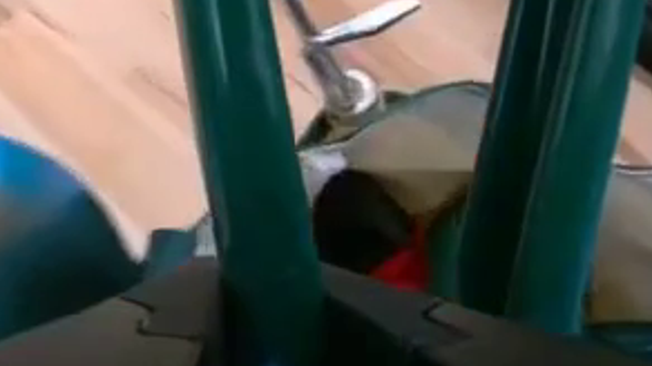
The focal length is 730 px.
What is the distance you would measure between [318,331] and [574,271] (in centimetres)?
3.6

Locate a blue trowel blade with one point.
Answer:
(32, 235)

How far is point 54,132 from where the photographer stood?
30.8 centimetres

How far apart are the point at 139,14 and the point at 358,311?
0.292m

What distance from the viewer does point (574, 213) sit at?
0.100 meters

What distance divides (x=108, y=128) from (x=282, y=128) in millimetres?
247

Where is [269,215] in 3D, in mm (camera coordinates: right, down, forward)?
(-7, 4, 85)

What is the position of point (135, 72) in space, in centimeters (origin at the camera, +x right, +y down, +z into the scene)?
(-8.8, -5.1, 32.7)

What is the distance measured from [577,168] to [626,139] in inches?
11.27

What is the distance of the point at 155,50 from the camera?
333mm

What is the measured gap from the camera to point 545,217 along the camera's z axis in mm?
101

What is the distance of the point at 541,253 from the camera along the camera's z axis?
102mm

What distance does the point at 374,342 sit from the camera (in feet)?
0.242

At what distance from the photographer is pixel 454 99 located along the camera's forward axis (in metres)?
0.182

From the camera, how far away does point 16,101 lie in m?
0.309
